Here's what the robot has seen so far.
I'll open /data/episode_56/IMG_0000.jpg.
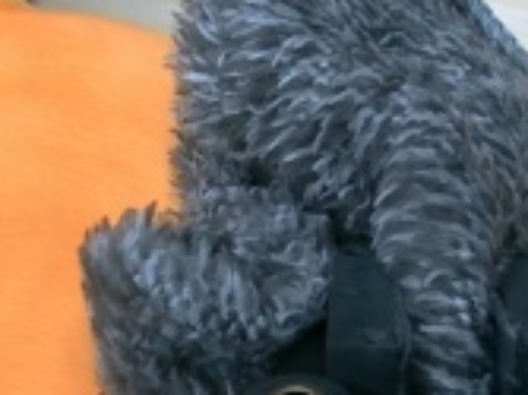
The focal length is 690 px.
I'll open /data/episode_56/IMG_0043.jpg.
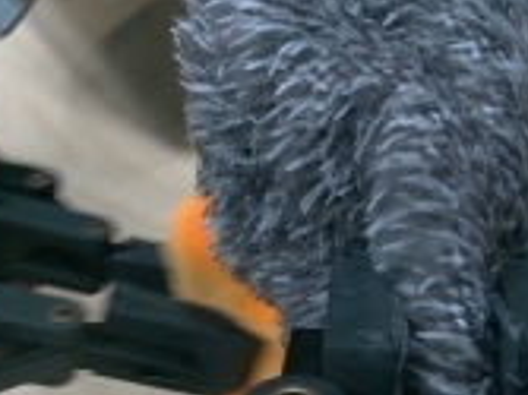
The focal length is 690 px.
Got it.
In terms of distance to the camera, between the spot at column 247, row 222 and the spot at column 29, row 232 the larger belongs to the spot at column 29, row 232.
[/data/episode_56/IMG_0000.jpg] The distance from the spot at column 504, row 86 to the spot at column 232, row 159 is 2 inches.
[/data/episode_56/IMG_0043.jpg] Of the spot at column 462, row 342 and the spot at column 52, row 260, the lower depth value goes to the spot at column 462, row 342.
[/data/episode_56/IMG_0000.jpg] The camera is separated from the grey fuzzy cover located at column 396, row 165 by 4 inches.
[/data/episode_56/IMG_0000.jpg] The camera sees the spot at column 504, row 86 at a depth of 4 inches.
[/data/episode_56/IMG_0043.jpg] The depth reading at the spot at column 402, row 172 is 4 inches.
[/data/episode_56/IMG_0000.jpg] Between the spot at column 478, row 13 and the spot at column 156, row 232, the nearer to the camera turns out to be the spot at column 156, row 232.
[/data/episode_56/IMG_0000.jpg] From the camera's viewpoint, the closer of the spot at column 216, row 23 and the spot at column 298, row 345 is the spot at column 298, row 345.
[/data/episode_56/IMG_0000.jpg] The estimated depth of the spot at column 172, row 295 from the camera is 4 inches.
